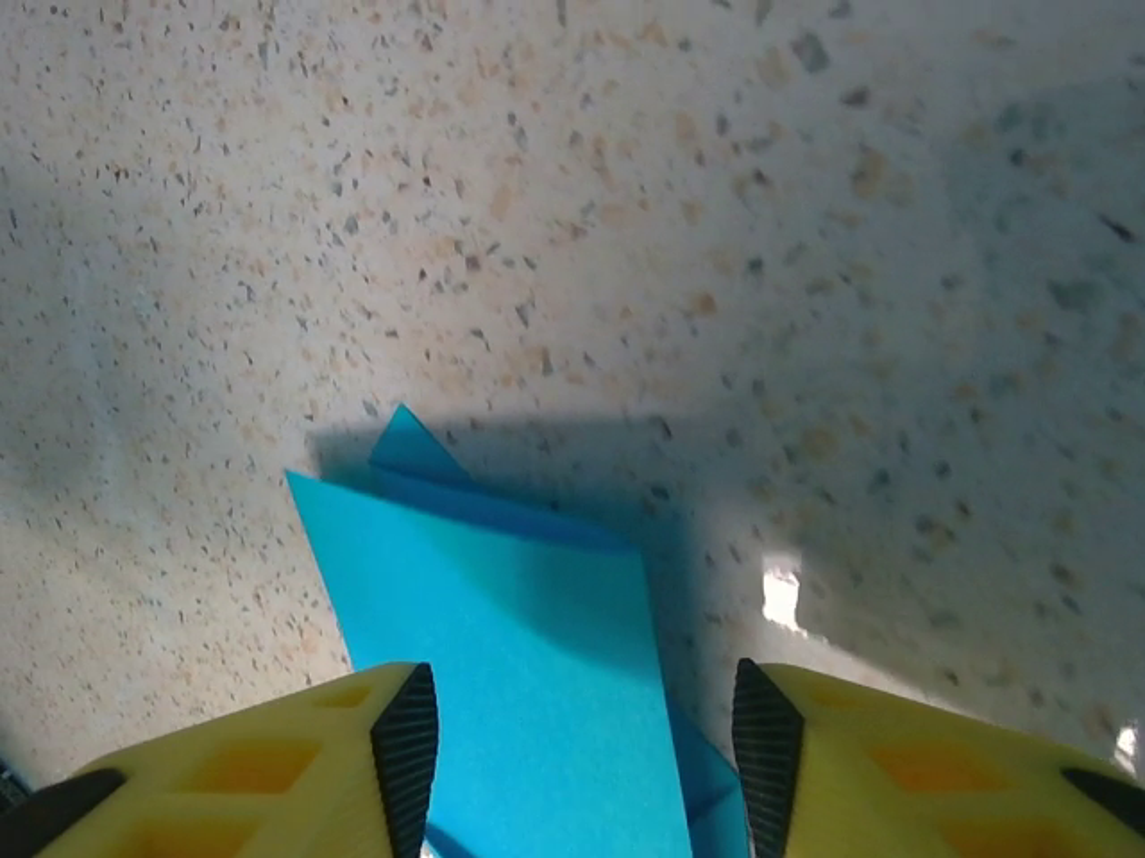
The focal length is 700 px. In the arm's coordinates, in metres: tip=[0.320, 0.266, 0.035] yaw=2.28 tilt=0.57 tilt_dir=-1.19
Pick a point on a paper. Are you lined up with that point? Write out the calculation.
Paper: at (510, 671)
Spot straight below the gripper: (624, 655)
Error right in the image ≈ -0.024 m
Error up in the image ≈ -0.014 m
Image right, in the arm's axes = (cos(yaw), sin(yaw)) = (cos(2.28), sin(2.28)) = (-0.651, 0.759)
Image up, in the arm's axes = (-sin(yaw), cos(yaw)) = (-0.759, -0.651)
Move = error right × image right + error up × image up = -0.024 × (-0.651, 0.759) + (-0.014) × (-0.759, -0.651) = (0.026, -0.009) m
Goal = tip + move = (0.320, 0.266) + (0.026, -0.009) = (0.346, 0.257) m
Length of the move = √(0.026² + (-0.009)²) = 0.028 m
Lined up (within 0.02 m)? 0.028 ≥ 0.02, so no
